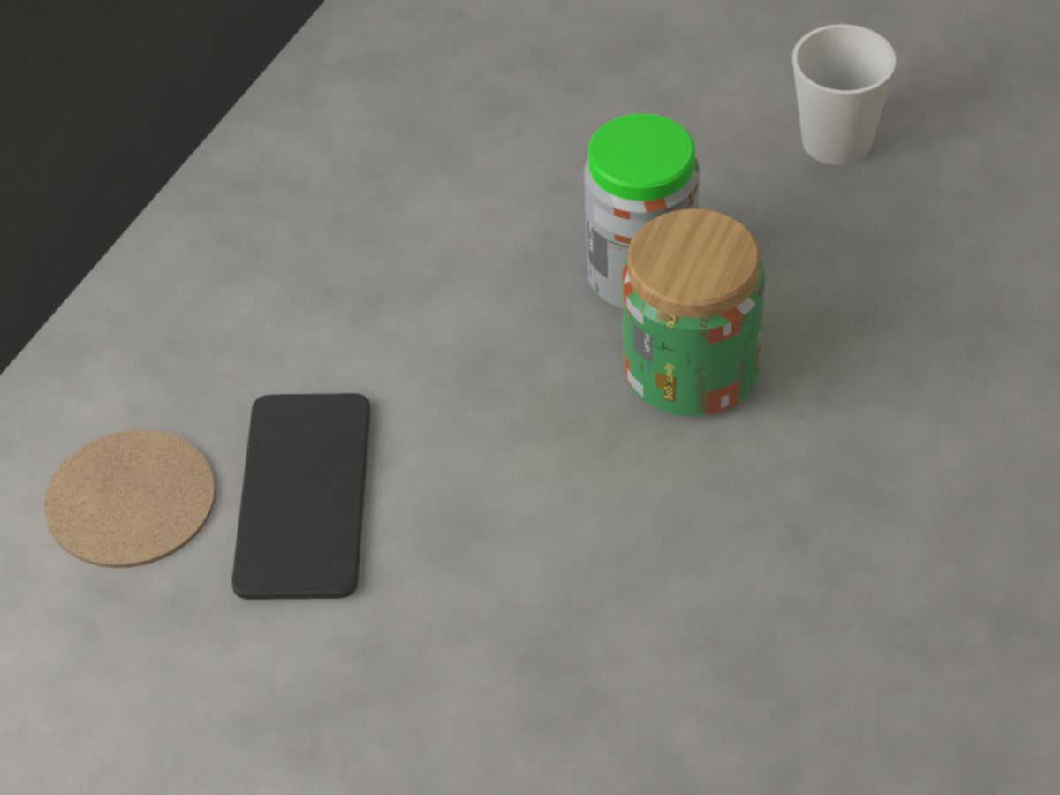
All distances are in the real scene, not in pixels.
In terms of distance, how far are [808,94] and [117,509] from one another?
0.527 meters

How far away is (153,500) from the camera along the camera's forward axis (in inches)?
56.72

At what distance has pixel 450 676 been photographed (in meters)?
1.355

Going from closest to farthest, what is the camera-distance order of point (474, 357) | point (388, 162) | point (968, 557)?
point (968, 557), point (474, 357), point (388, 162)

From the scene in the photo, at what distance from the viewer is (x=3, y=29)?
155.9 cm

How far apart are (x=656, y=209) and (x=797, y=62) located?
0.605 ft

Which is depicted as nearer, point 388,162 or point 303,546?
point 303,546

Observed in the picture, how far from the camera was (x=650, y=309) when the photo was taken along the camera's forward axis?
1410 mm

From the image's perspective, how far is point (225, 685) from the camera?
53.43 inches

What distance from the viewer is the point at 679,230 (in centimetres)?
142.8

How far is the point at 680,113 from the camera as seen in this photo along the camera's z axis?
164.8 cm

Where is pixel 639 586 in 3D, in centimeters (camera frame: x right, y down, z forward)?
(6.5, 11.1, 139.0)

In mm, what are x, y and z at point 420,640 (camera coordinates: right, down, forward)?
(-64, 141, 1372)

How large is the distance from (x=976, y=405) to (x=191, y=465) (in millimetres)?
488

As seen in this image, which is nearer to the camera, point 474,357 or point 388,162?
point 474,357

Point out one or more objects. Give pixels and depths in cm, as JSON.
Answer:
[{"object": "phone", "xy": [302, 497], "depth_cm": 143.2}]

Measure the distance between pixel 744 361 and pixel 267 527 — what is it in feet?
1.007

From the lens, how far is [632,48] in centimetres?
169.3
